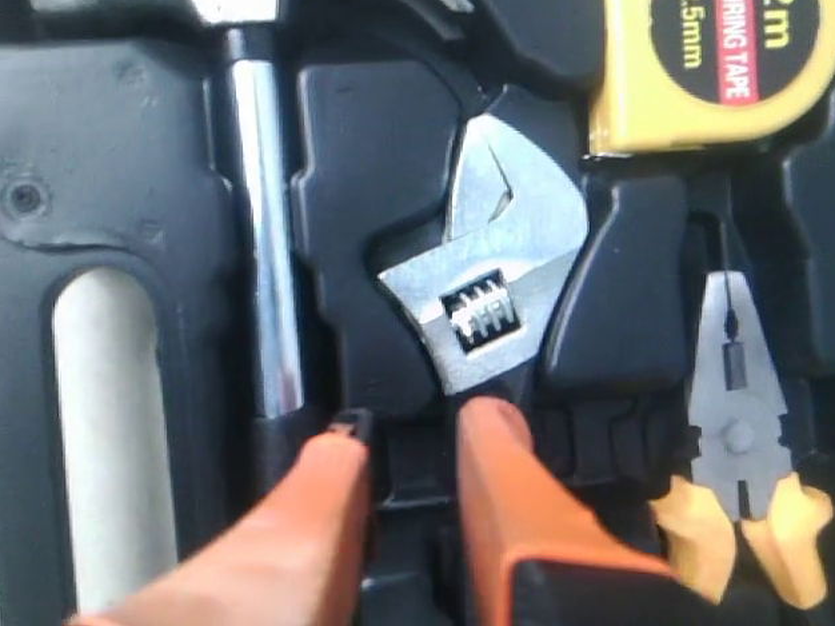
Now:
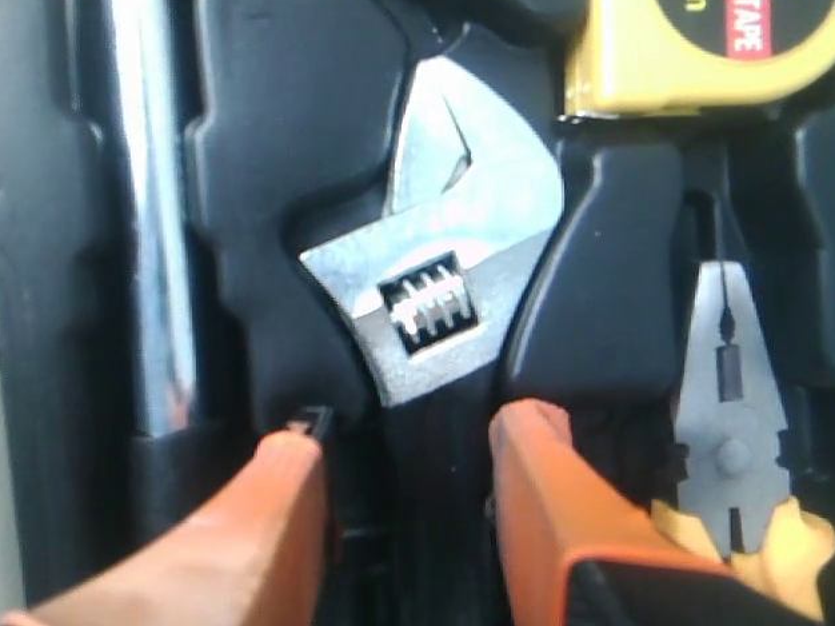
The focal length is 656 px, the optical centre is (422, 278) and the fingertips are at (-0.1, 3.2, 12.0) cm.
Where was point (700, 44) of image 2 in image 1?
[697, 94]
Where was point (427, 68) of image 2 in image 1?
[475, 124]
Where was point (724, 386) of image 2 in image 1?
[731, 377]
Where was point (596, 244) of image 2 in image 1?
[616, 260]
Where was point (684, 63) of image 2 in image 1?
[684, 110]
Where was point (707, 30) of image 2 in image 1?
[703, 82]
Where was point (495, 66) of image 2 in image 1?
[530, 118]
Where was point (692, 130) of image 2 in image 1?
[696, 163]
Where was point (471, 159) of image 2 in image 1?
[512, 194]
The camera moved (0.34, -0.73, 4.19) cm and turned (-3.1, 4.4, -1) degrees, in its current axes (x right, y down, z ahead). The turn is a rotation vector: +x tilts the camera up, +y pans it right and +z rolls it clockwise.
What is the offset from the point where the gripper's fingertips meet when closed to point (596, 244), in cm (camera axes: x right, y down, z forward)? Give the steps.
Match in image 1: (616, 260)
Lens distortion: small
Corrected for the turn = (616, 260) rotated by (3.1, -4.4, 1) degrees = (563, 228)
Parallax in x = 563 - 596 = -33 px
Pixels from centre = 563 - 422 = 141 px
Depth = (focal length · move right - pixels from centre · move ahead) / parallax = (656 · 0.34 - 141 · 4.19) / (-33) = (223.04 - 590.79) / (-33) = -367.75 / (-33) = 11.1 cm
Right of the camera = (x - centre x) · depth / focal length = (596 - 422) · 11.1 / 656 = 2.9 cm
Down from the camera = (y - centre y) · depth / focal length = (244 - 278) · 11.1 / 656 = -0.6 cm
From the fingertips = (right, down, depth) - fingertips = (2.9, -0.6, 11.1) - (-0.1, 3.2, 12.0) = (3.0, -3.8, -0.9) cm
Between the fingers? no
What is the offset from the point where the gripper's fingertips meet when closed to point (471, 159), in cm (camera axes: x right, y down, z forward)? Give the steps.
Match in image 1: (512, 194)
Lens distortion: small
Corrected for the turn = (512, 194) rotated by (3.1, -4.4, 1) degrees = (463, 160)
Parallax in x = 463 - 471 = -8 px, too small to triangulate
Estimated depth ≈ 11.6 cm
Right of the camera = (x - centre x) · depth / focal length = (471 - 422) · 11.6 / 656 = 0.9 cm
Down from the camera = (y - centre y) · depth / focal length = (159 - 278) · 11.6 / 656 = -2.1 cm
From the fingertips = (right, down, depth) - fingertips = (0.9, -2.1, 11.6) - (-0.1, 3.2, 12.0) = (1.0, -5.3, -0.4) cm
Between the fingers? no
